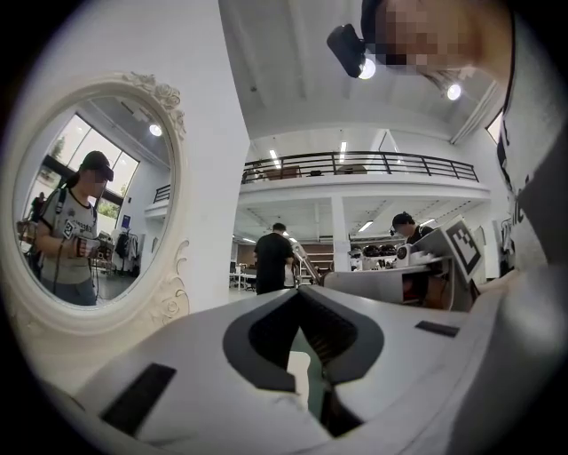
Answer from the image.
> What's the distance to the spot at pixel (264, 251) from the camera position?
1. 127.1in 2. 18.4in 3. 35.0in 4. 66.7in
4
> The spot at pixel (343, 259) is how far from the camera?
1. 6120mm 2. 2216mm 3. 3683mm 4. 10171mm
2
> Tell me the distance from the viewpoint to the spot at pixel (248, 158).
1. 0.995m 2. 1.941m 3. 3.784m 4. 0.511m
3
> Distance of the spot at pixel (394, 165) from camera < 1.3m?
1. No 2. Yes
1
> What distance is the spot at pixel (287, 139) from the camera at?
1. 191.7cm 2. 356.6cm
2
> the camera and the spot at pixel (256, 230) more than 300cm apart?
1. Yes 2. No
1
